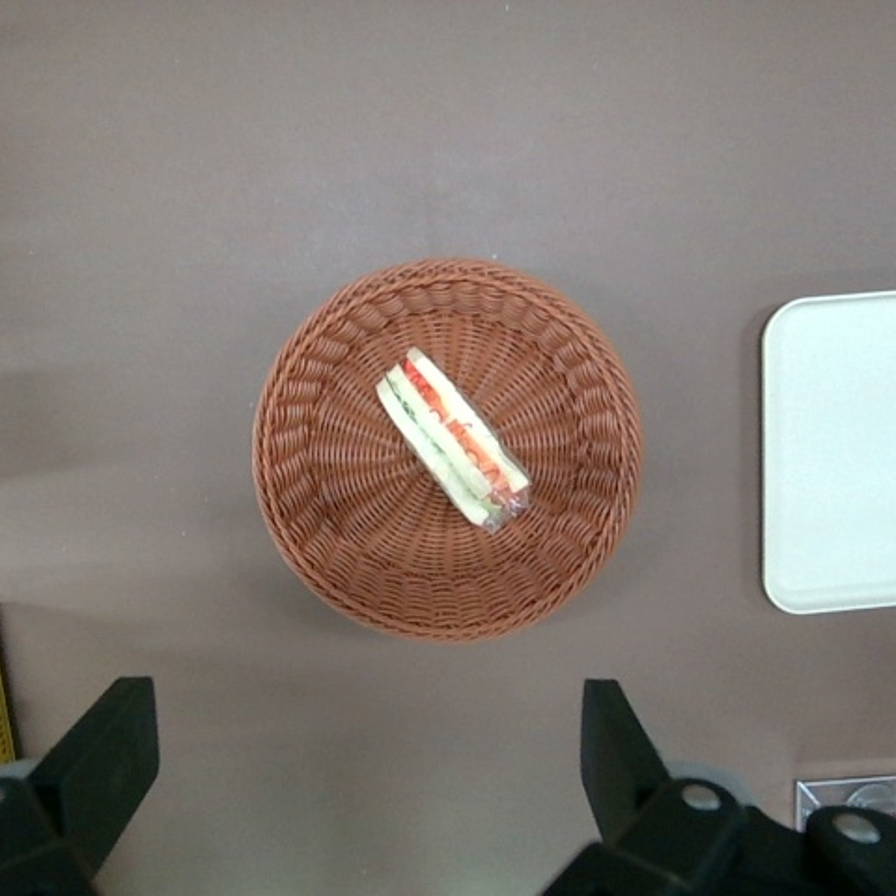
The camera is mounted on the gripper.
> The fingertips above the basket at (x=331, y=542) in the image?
No
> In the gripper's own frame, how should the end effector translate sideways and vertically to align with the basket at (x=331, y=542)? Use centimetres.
Left by 6.5 cm, then down by 8.6 cm
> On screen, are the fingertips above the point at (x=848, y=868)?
Yes
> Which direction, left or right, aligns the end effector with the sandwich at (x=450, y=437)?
Right
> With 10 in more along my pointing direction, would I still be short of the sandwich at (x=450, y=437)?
Yes
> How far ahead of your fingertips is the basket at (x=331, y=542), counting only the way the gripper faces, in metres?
Approx. 0.416 m
